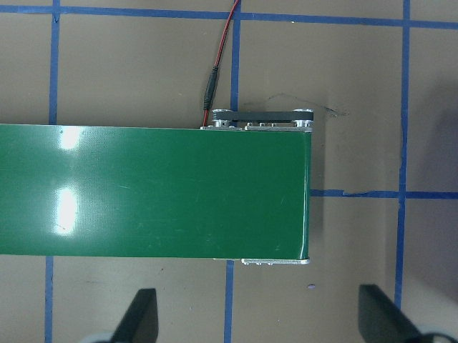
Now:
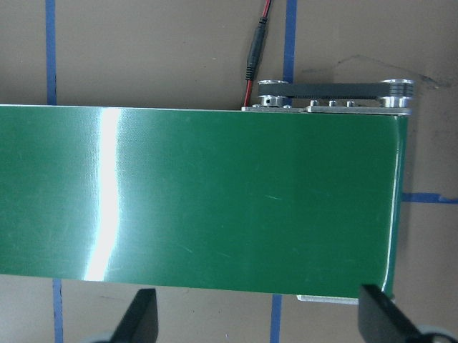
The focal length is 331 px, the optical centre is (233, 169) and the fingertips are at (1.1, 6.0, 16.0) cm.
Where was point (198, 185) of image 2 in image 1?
[164, 182]
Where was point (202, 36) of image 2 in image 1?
[171, 77]
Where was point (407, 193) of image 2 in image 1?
[321, 190]
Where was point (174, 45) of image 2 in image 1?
[150, 83]
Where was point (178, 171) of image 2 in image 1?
[149, 172]
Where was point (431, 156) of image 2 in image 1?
[335, 163]
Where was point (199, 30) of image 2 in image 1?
[169, 73]
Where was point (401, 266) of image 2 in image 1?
[319, 243]
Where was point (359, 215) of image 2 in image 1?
[283, 202]
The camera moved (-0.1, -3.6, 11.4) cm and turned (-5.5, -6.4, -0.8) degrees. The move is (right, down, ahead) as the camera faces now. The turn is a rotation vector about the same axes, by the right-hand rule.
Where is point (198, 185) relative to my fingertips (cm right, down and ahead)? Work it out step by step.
In image 1: (164, 182)
Lens distortion: small
With the camera's turn undone = (164, 182) rotated by (5.5, 6.4, 0.8) degrees = (202, 150)
Disparity in y = 150 − 185 = -35 px
Pixels from centre = 150 − 169 = -19 px
Depth = (focal length × move down − pixels from centre × move ahead) / disparity = (331 × (-3.6) − (-19) × 11.4) / (-35) = (-1191.6 − (-216.6)) / (-35) = -975 / (-35) = 27.9 cm
Right of the camera = (x − centre x) × depth / focal length = (198 − 233) × 27.9 / 331 = -3.0 cm
Down from the camera = (y − centre y) × depth / focal length = (185 − 169) × 27.9 / 331 = 1.3 cm
From the fingertips = (right, down, depth) − fingertips = (-3.0, 1.3, 27.9) − (1.1, 6.0, 16.0) = (-4.1, -4.7, 11.9) cm
Is that point where the fingertips would close? no
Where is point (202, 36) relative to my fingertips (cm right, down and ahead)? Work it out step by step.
In image 1: (171, 77)
Lens distortion: small
With the camera's turn undone = (171, 77) rotated by (5.5, 6.4, 0.8) degrees = (209, 43)
Disparity in x = 209 − 202 = 7 px, too small to triangulate
Depth by eye ≈ 32.3 cm
Right of the camera = (x − centre x) × depth / focal length = (202 − 233) × 32.3 / 331 = -3.0 cm
Down from the camera = (y − centre y) × depth / focal length = (36 − 169) × 32.3 / 331 = -13.0 cm
From the fingertips = (right, down, depth) − fingertips = (-3.0, -13.0, 32.3) − (1.1, 6.0, 16.0) = (-4.1, -19.0, 16.3) cm
Is that point where the fingertips would close? no
